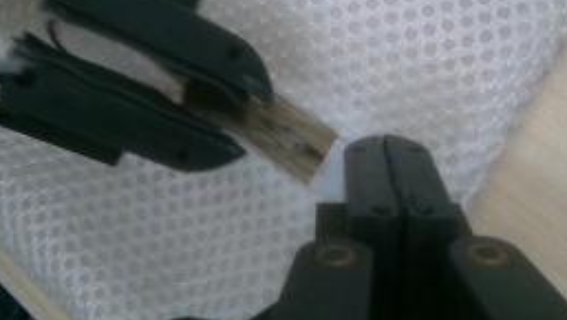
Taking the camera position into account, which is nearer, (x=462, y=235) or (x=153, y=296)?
(x=462, y=235)

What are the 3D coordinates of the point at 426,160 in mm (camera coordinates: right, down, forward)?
(25, 0, 82)

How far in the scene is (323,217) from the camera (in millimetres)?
79

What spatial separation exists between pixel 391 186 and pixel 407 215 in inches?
0.40

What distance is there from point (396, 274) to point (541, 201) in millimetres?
57

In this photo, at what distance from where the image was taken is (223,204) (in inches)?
4.63

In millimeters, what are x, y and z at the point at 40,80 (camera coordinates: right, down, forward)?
(-37, -12, 77)

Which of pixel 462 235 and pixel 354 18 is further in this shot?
pixel 354 18

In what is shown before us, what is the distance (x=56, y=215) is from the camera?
0.421 feet

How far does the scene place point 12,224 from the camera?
13.2cm

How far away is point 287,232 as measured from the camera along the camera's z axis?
0.367 feet

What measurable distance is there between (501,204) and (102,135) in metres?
0.085

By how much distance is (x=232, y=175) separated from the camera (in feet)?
0.384

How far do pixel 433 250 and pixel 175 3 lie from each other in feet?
0.193

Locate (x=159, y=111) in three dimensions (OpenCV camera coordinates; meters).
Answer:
(-0.022, -0.009, 0.089)

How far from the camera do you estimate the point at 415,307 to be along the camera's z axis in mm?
68

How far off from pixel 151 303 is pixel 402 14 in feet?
0.301

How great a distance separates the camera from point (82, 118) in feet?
0.270

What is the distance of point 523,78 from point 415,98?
25 mm

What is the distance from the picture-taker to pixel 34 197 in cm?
13.0
